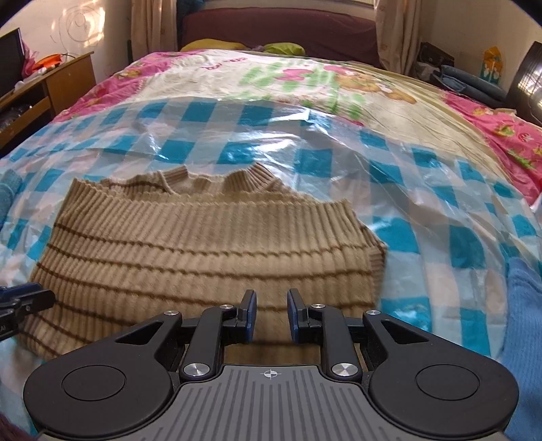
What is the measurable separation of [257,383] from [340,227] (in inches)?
8.49

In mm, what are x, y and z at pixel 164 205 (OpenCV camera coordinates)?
(-128, -35, 280)

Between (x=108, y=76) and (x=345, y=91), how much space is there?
7.080 feet

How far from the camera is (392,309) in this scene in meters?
0.216

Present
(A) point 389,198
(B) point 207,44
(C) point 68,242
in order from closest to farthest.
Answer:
(C) point 68,242, (A) point 389,198, (B) point 207,44

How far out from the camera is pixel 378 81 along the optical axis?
71.9 cm

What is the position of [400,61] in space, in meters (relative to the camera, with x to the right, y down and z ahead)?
(0.934, -1.257, 1.342)

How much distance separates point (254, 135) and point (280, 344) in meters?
0.333

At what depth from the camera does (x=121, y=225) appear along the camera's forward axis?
24.7cm

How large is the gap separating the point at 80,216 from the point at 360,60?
6.595 feet

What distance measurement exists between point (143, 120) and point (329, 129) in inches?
14.15

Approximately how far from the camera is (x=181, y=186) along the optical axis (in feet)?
1.017

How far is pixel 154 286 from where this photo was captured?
0.630 feet

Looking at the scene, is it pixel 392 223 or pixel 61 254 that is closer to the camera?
pixel 61 254

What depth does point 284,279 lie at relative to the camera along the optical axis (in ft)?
0.707

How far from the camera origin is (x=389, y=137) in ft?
1.453

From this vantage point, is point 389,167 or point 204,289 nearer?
point 204,289

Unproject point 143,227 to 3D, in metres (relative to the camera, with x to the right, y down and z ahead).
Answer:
(-0.141, -0.008, 0.251)

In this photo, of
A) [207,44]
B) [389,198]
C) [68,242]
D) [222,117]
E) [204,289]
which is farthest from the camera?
[207,44]

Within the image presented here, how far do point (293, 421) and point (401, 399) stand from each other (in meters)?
0.025

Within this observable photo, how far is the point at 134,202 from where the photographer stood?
276 mm

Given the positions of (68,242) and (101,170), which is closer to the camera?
(68,242)

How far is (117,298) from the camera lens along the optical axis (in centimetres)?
18.2
